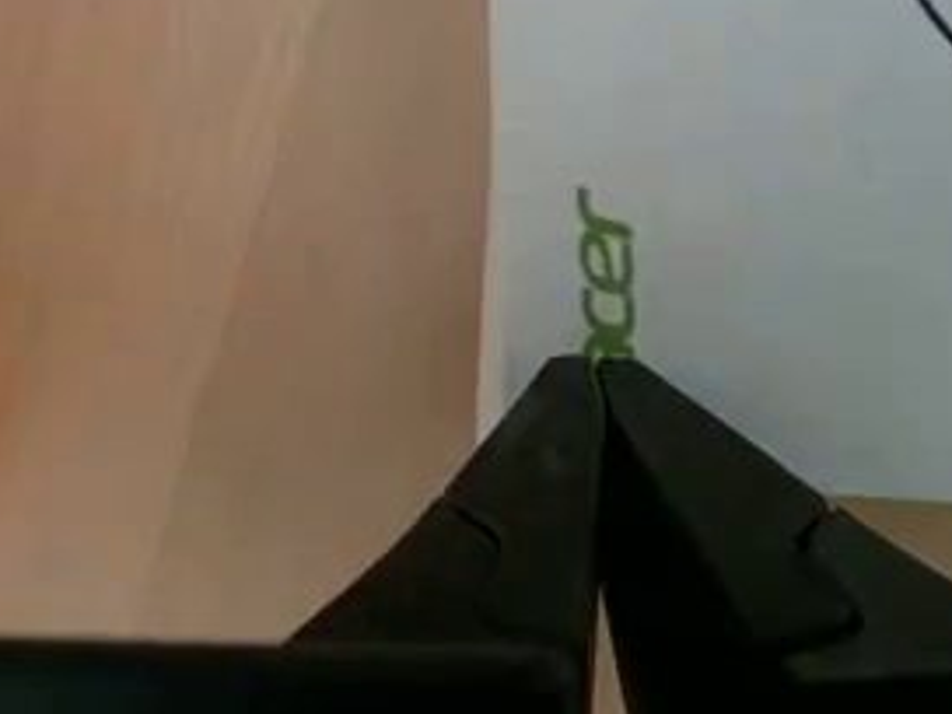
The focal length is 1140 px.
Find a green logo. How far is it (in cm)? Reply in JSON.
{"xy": [603, 274], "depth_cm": 10.2}
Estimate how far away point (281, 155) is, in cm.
11.8
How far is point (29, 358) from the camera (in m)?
0.12
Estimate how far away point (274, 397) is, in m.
0.12
